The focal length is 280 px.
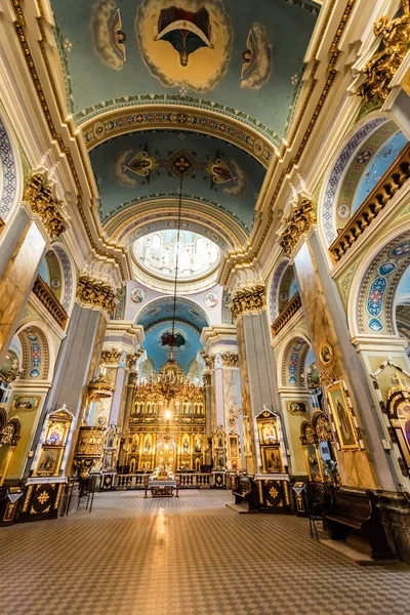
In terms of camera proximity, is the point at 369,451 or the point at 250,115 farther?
the point at 250,115

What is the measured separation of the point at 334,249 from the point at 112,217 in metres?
8.83

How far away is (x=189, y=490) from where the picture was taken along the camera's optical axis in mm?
15250

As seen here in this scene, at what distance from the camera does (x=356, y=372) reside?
518cm

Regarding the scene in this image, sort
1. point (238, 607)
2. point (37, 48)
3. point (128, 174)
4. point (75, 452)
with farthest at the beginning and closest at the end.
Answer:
point (128, 174)
point (75, 452)
point (37, 48)
point (238, 607)

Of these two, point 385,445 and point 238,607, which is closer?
point 238,607

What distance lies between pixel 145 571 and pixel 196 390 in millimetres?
18651

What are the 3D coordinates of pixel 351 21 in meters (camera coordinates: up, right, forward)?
(5.23, 2.67, 5.19)

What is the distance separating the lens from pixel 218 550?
4.49m

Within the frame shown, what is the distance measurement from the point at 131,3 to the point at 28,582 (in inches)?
444

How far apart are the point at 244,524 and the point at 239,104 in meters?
11.5

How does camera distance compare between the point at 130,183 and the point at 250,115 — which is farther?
the point at 130,183

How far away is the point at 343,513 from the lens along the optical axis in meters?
4.85

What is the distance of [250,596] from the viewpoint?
9.82 feet

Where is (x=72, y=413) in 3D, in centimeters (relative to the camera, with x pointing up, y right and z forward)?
(-304, -381, 815)

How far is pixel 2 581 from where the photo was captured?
3.26 metres

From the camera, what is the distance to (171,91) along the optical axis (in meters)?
8.87

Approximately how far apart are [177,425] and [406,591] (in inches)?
782

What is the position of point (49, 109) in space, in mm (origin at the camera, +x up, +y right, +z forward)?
(4553, -3565, 6523)

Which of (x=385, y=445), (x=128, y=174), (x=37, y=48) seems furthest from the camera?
(x=128, y=174)

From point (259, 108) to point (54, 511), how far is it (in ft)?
41.0

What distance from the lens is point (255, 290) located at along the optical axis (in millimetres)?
11016

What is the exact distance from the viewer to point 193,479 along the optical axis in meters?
17.1
